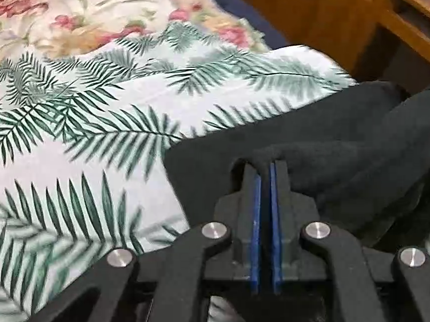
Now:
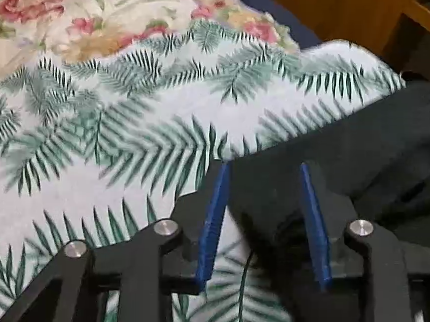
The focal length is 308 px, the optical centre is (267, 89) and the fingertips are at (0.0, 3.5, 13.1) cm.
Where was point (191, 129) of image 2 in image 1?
[147, 117]
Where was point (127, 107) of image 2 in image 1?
[93, 95]
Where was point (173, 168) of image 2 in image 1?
[128, 148]
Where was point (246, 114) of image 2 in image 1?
[198, 105]
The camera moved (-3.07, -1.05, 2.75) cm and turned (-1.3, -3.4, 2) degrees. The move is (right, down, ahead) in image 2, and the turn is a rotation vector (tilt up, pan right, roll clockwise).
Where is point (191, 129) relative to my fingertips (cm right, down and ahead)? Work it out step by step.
Same point in image 1: (147, 117)
Lens distortion: too large to triangulate
Depth by eye ≈ 24.7 cm
Right of the camera = (x − centre x) × depth ÷ focal length = (191 − 267) × 24.7 ÷ 308 = -6.1 cm
Down from the camera = (y − centre y) × depth ÷ focal length = (129 − 89) × 24.7 ÷ 308 = 3.2 cm
Offset = (right, down, depth) − fingertips = (-6.1, 3.2, 24.7) − (0.0, 3.5, 13.1) = (-6.1, -0.3, 11.6) cm
Between the fingers? no
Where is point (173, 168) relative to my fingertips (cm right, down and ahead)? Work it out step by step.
Same point in image 1: (128, 148)
Lens distortion: too large to triangulate
Depth by eye ≈ 21.7 cm
Right of the camera ≈ -7.0 cm
Down from the camera ≈ 5.9 cm
Offset = (right, down, depth) − fingertips = (-7.0, 5.9, 21.7) − (0.0, 3.5, 13.1) = (-7.0, 2.4, 8.6) cm
Between the fingers? no
